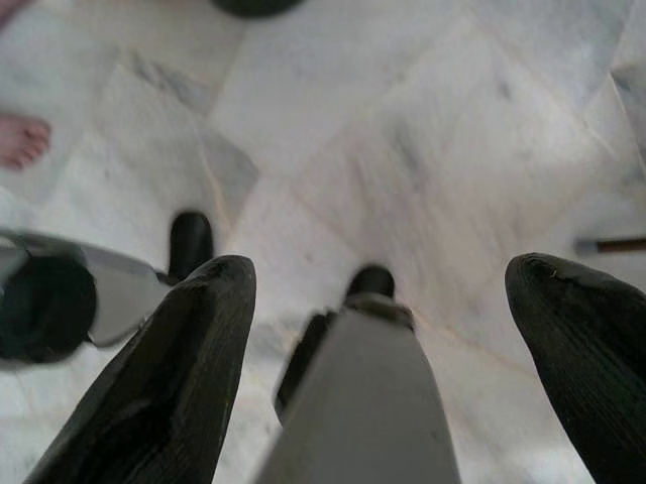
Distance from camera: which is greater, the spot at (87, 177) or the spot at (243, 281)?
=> The spot at (87, 177)
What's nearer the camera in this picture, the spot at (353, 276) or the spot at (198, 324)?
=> The spot at (198, 324)
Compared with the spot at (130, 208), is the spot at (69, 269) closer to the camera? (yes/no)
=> Yes
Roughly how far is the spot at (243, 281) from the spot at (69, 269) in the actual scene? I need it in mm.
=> 279 millimetres
